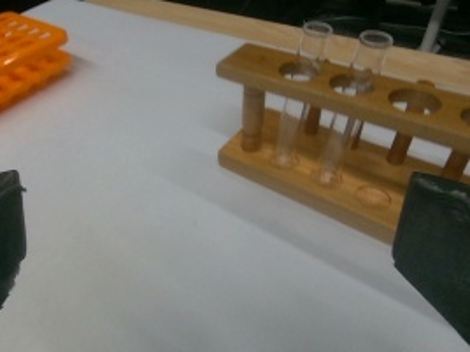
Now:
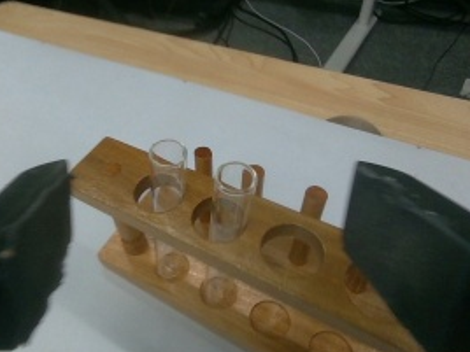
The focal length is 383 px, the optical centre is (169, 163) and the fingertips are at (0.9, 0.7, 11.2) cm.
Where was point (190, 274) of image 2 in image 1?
[300, 166]
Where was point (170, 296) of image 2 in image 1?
[284, 179]
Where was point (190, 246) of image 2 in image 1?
[330, 100]
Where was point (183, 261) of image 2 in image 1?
[294, 159]
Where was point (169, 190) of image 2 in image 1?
[305, 73]
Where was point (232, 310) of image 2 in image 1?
[340, 189]
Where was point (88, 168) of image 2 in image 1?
[237, 58]
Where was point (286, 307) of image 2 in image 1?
[387, 191]
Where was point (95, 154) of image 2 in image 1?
[241, 51]
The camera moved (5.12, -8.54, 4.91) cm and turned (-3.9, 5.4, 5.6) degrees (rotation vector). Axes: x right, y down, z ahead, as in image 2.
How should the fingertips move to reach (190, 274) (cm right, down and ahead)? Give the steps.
In image 1: (300, 166)
Lens distortion: small
Corrected for the turn = (300, 166) rotated by (3.9, -5.4, -5.6) degrees = (260, 129)
Disparity in y = 129 − 274 = -145 px
Pixels from centre = 129 − 163 = -34 px
Depth = (focal length × move down − pixels from centre × move ahead) / disparity = (383 × (-8.54) − (-34) × 4.91) / (-145) = (-3270.82 − (-166.94)) / (-145) = -3103.88 / (-145) = 21.4 cm
Right of the camera = (x − centre x) × depth / focal length = (190 − 169) × 21.4 / 383 = 1.2 cm
Down from the camera = (y − centre y) × depth / focal length = (274 − 163) × 21.4 / 383 = 6.2 cm
Offset = (right, down, depth) − fingertips = (1.2, 6.2, 21.4) − (0.9, 0.7, 11.2) = (0.3, 5.5, 10.2) cm
Between the fingers? no
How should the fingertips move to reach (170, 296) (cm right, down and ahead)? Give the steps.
In image 1: (284, 179)
Lens distortion: small
Corrected for the turn = (284, 179) rotated by (3.9, -5.4, -5.6) degrees = (245, 144)
Disparity in y = 144 − 296 = -152 px
Pixels from centre = 144 − 163 = -19 px
Depth = (focal length × move down − pixels from centre × move ahead) / disparity = (383 × (-8.54) − (-19) × 4.91) / (-152) = (-3270.82 − (-93.29)) / (-152) = -3177.53 / (-152) = 20.9 cm
Right of the camera = (x − centre x) × depth / focal length = (170 − 169) × 20.9 / 383 = 0.1 cm
Down from the camera = (y − centre y) × depth / focal length = (296 − 163) × 20.9 / 383 = 7.3 cm
Offset = (right, down, depth) − fingertips = (0.1, 7.3, 20.9) − (0.9, 0.7, 11.2) = (-0.8, 6.6, 9.7) cm
Between the fingers? no
